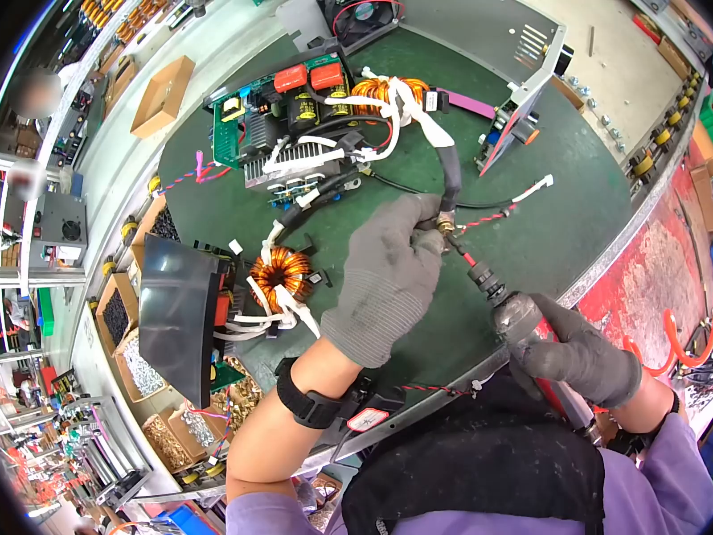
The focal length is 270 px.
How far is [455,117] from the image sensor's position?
286 millimetres

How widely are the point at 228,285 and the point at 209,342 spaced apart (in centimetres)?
8.1

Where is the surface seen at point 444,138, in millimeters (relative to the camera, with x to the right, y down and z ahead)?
(63, -95, 178)

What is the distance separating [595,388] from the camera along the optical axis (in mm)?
129

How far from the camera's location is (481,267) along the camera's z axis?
0.675 ft

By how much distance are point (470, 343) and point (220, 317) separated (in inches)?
10.17

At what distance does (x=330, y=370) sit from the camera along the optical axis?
0.175 m

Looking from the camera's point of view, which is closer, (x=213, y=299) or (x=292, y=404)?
(x=292, y=404)

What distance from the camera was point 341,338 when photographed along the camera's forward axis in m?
0.169

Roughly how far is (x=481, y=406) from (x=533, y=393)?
11.2 cm

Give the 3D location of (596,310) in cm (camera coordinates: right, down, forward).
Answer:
(30.9, 5.4, 25.0)

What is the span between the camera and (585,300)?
25.5 cm

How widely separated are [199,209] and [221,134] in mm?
182

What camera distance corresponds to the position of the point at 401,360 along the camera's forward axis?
293mm

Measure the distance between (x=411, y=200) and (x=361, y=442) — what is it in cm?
30.0

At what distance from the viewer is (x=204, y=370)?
0.210 m

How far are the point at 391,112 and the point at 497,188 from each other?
155mm

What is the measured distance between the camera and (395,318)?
17.1 cm

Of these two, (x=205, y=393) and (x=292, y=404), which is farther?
(x=205, y=393)

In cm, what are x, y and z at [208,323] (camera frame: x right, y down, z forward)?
(-12.8, 4.7, 20.8)
